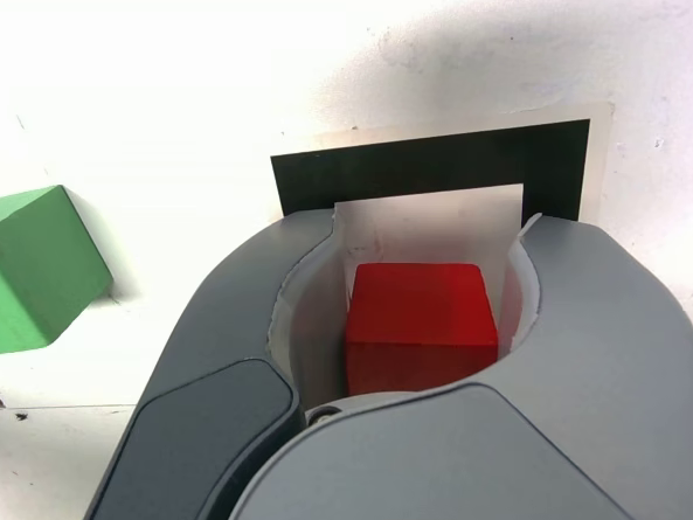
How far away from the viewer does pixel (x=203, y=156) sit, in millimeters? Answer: 148 mm
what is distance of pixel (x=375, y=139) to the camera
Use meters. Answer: 0.141 m
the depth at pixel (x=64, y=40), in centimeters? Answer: 13.2 cm
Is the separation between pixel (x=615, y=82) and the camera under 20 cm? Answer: Yes
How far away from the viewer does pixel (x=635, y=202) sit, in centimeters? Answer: 14.6 cm
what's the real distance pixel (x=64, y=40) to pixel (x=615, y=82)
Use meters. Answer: 0.160 m
